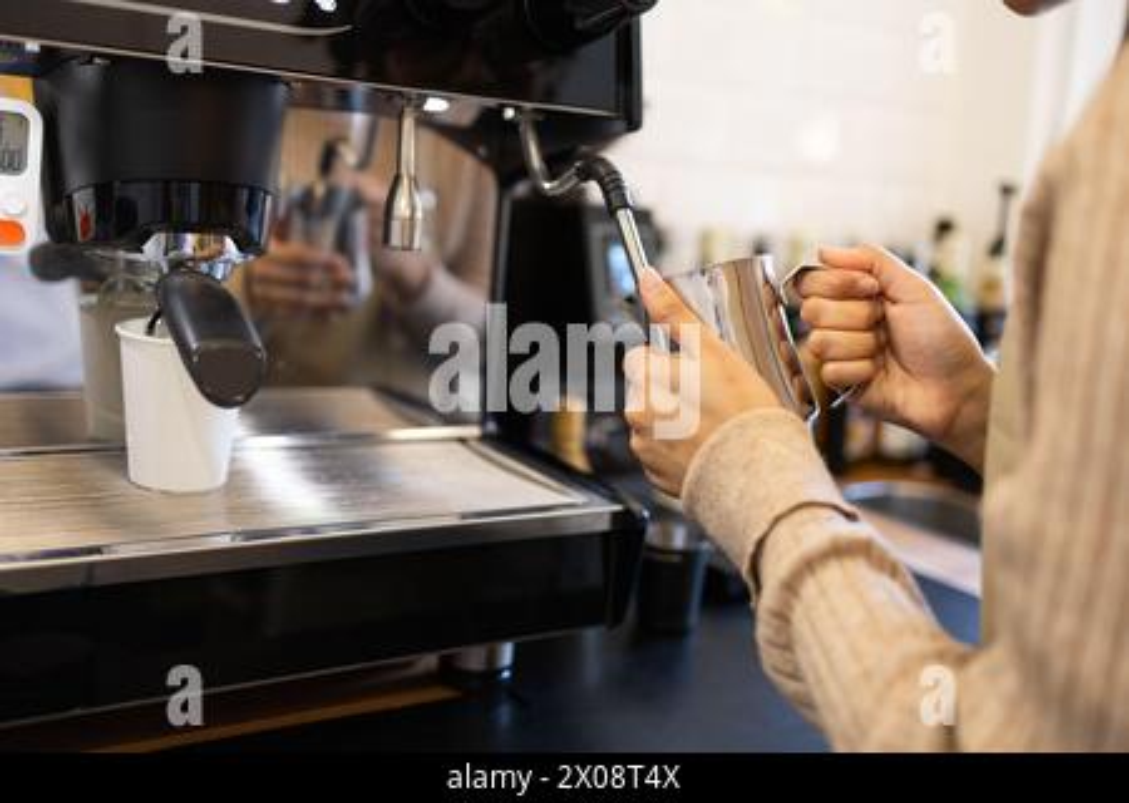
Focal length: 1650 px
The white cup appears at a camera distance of 1.019 metres.
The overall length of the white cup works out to 0.113 metres.
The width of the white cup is 0.070 metres.
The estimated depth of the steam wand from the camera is 1.009 metres.
